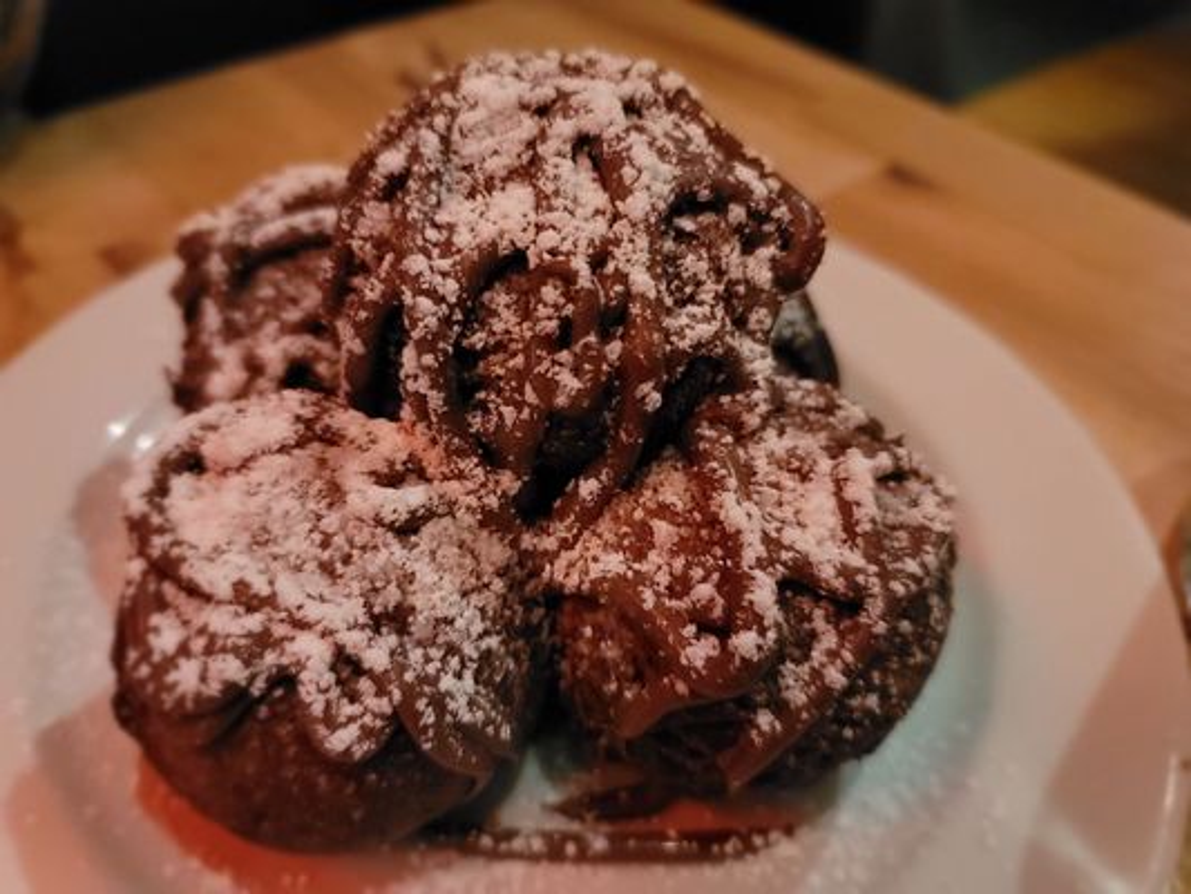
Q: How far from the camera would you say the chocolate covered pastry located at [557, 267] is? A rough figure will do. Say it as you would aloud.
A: twenty-eight centimetres
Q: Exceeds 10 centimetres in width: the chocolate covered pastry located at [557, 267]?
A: no
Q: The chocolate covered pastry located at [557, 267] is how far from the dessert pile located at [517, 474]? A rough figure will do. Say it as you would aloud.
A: three centimetres
